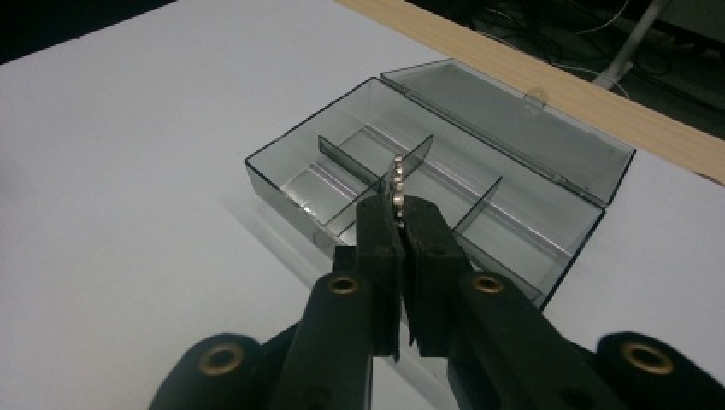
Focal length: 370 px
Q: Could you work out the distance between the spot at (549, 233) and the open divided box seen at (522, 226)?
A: 0.7 inches
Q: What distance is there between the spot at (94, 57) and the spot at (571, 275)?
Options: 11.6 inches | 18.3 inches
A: 18.3 inches
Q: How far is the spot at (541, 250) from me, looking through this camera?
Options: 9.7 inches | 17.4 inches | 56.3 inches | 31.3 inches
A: 9.7 inches
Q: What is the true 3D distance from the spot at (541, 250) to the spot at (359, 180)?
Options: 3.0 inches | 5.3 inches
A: 5.3 inches
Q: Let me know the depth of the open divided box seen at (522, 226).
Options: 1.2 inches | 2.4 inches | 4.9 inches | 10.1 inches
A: 10.1 inches
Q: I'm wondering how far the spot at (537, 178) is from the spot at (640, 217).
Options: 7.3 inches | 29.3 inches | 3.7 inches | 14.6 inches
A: 3.7 inches
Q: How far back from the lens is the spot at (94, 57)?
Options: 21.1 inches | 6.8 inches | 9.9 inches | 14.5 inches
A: 14.5 inches
